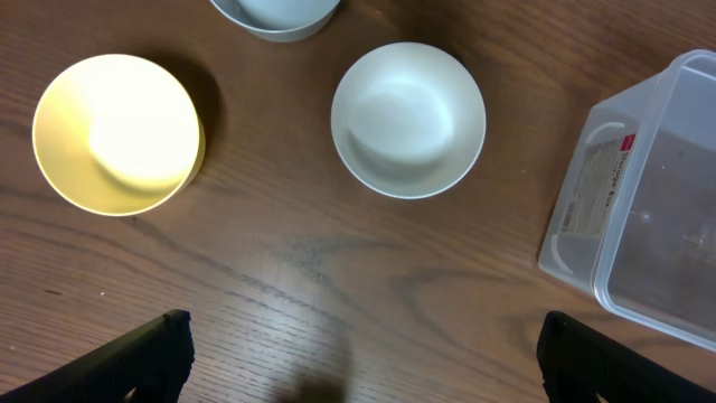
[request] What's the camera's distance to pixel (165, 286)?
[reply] Approximately 31.1 centimetres.
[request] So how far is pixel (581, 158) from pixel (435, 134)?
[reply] Somewhere around 13.2 centimetres.
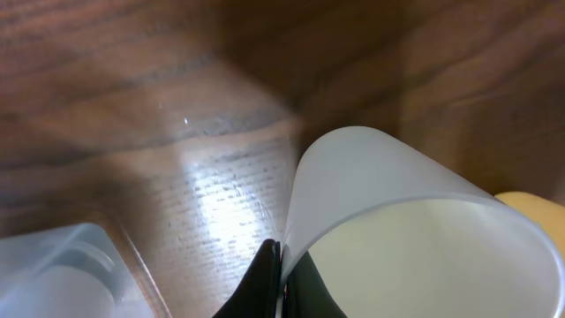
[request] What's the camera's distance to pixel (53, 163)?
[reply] Approximately 14.0 centimetres.
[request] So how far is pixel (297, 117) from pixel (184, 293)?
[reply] Somewhere around 13.2 centimetres.
